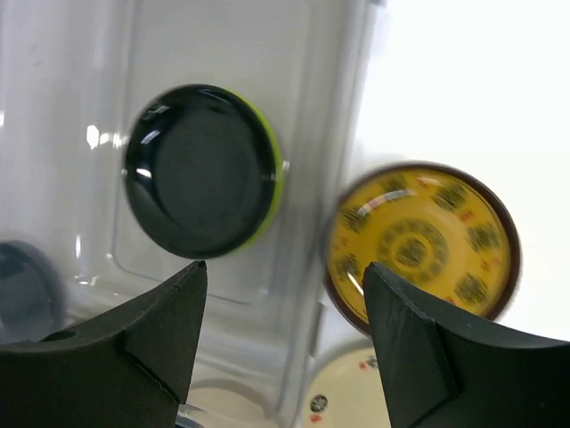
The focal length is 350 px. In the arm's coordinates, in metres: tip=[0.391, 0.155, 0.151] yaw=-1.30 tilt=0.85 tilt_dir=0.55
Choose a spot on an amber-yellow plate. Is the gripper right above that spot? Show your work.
Amber-yellow plate: pixel (426, 220)
Where the gripper would land: (341, 234)
Gap right in the image: about 0.068 m
Gap up in the image: about 0.012 m
Image right, in the arm's axes = (cos(yaw), sin(yaw)) = (cos(-1.30), sin(-1.30)) = (0.267, -0.964)
Image up, in the arm's axes = (-sin(yaw), cos(yaw)) = (0.964, 0.267)
Move = gap right * image right + gap up * image up = 0.068 * (0.267, -0.964) + 0.012 * (0.964, 0.267) = (0.030, -0.062) m
New position = tip + move = (0.391, 0.155) + (0.030, -0.062) = (0.421, 0.093) m
Length of the move = sqrt(0.030^2 + (-0.062)^2) = 0.069 m
Lined up (within 0.02 m)? 0.069 >= 0.02, so no
